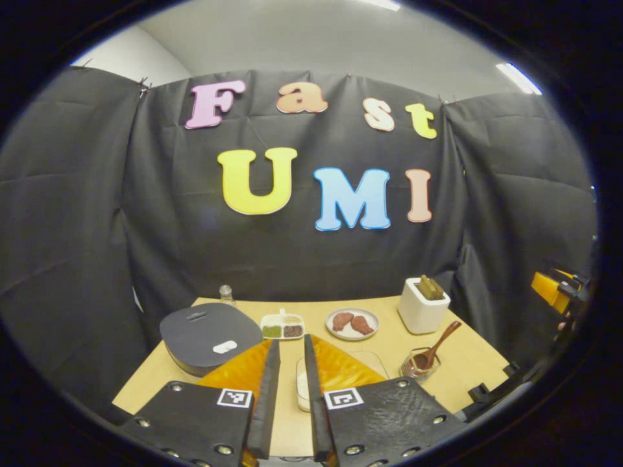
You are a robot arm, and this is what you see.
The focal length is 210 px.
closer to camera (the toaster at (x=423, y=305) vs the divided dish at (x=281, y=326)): toaster
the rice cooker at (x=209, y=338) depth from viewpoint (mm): 371
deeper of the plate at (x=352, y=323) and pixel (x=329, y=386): plate at (x=352, y=323)
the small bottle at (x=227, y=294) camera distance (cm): 64.7
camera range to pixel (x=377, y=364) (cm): 49.6
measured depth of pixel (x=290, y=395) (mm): 372
